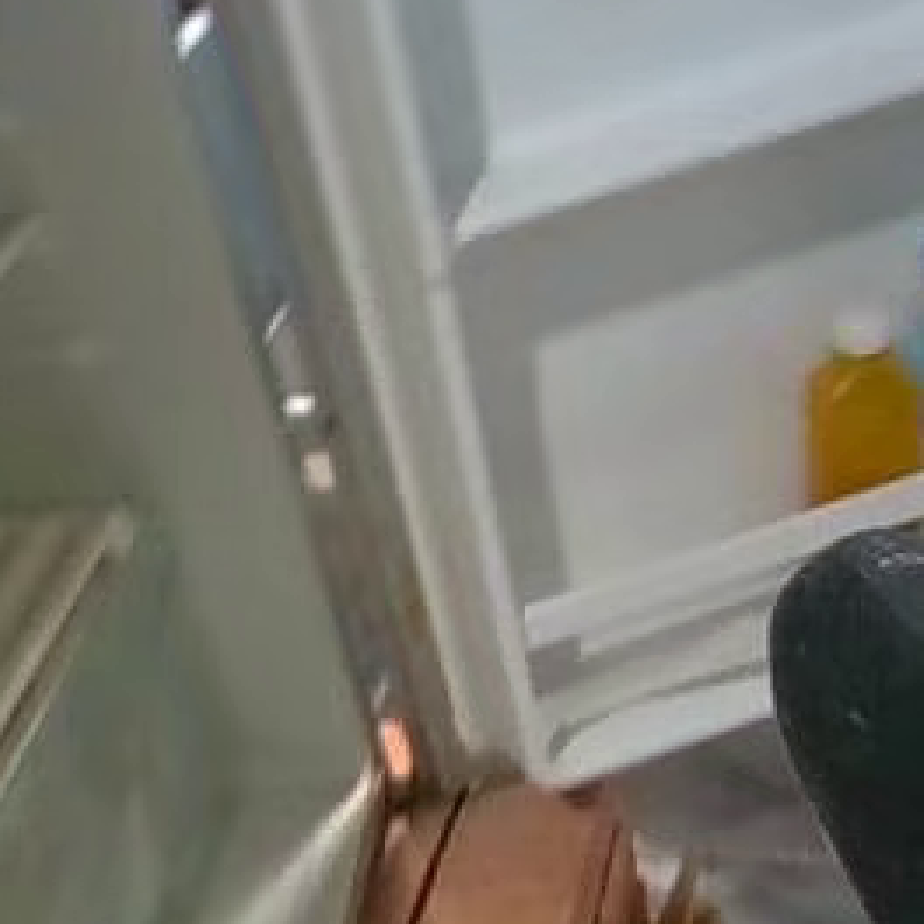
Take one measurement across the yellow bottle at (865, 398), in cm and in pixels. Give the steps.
Physical size ≈ 9.7 cm
Endpoints: (862, 309), (869, 487)
Size in the image = sqrt((869 - 862)^2 + (487 - 309)^2) = 178 px
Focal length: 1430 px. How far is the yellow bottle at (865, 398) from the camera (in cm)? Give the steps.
Depth = focal length * physical size / size in the image = 1430 * 9.7 / 178 = 77.9 cm
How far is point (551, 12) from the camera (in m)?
0.659
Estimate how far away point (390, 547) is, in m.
0.783
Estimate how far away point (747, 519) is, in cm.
82.4
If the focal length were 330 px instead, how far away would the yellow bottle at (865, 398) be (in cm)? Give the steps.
Depth = focal length * physical size / size in the image = 330 * 9.7 / 178 = 18.0 cm
